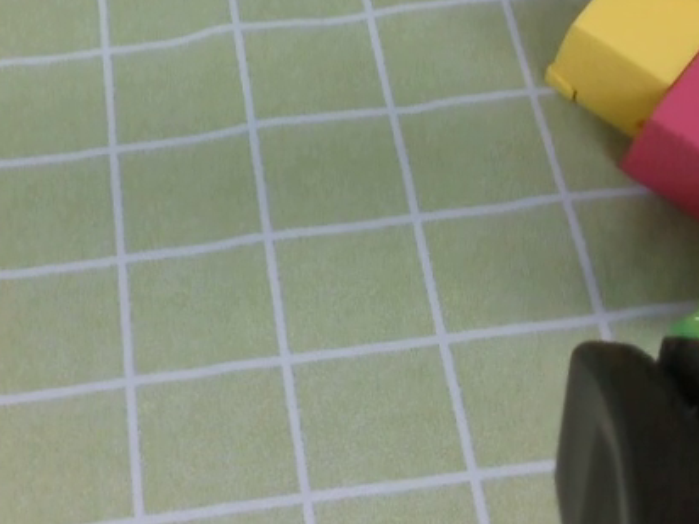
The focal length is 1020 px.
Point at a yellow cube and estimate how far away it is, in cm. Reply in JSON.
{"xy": [628, 46], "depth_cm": 32.5}
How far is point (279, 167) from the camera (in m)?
0.352
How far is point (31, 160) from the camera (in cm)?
36.0
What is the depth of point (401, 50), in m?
0.372
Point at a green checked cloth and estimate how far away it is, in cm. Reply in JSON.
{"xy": [255, 245], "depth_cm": 34.0}
